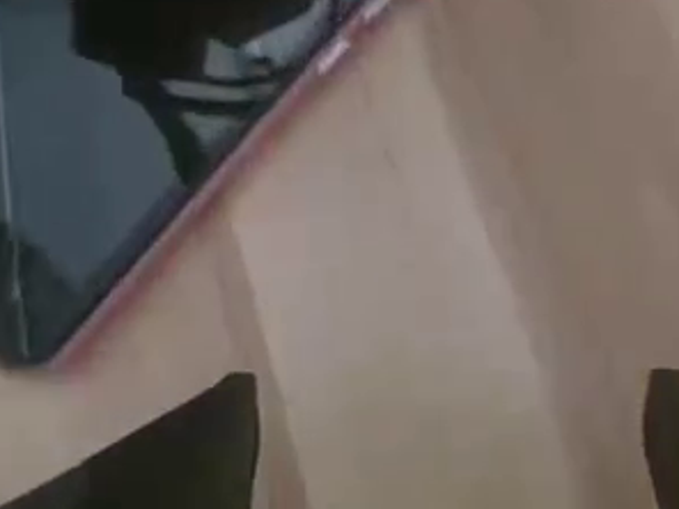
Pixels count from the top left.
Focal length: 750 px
What is the depth value of pixel (361, 230)? I need it in cm. 14.8
depth from camera for pixel (150, 358)
I need it in cm. 14.3
please estimate depth for pixel (108, 186)
I need it in cm. 14.8
Can you tell how far pixel (544, 30) is from the camera? I need it in cm. 15.7
For this image, determine the depth of pixel (535, 67). I need it in cm. 15.5
Tell me the distance between the camera and pixel (120, 427). I need it in cm. 14.0
Straight-line distance, pixel (108, 186) to pixel (544, 30)? I need it in cm. 9.5
